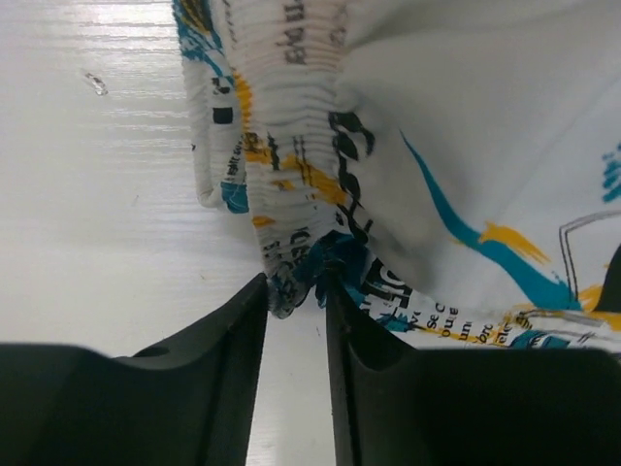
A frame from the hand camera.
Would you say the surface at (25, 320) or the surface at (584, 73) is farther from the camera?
The surface at (25, 320)
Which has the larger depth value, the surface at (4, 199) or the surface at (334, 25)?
The surface at (4, 199)
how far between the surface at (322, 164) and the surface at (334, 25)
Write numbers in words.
Three centimetres
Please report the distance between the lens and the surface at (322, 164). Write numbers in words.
Ten centimetres
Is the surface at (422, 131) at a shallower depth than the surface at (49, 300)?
Yes
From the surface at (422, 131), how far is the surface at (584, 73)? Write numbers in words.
Three centimetres
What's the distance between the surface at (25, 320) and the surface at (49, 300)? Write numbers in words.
Two centimetres
